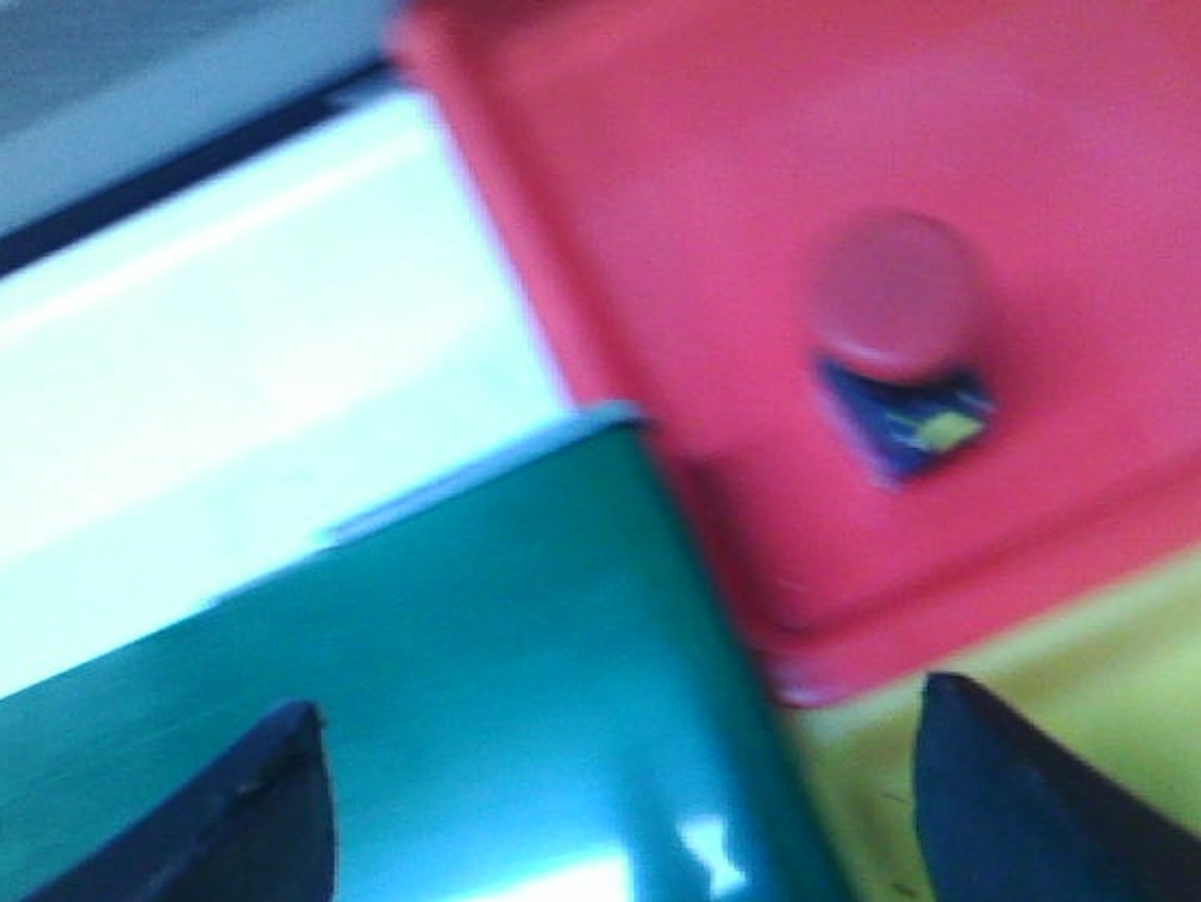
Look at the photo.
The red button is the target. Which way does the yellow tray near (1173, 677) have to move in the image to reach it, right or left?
left
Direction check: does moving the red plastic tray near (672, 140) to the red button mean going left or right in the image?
right
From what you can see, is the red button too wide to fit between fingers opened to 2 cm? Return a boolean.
True
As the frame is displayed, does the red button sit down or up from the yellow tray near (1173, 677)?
up
